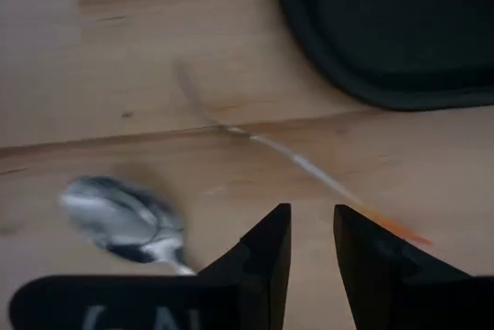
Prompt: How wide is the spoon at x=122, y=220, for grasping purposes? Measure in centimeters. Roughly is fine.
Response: My estimate is 4 centimeters.

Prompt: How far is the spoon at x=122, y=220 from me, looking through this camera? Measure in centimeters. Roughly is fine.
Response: Roughly 15 centimeters from the viewpoint.

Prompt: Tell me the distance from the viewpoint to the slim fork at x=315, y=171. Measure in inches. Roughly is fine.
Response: The depth is 7 inches.

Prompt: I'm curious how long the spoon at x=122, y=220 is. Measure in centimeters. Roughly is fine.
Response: About 7 centimeters.

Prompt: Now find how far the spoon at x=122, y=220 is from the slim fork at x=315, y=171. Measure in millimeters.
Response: Straight line: 106 millimeters.

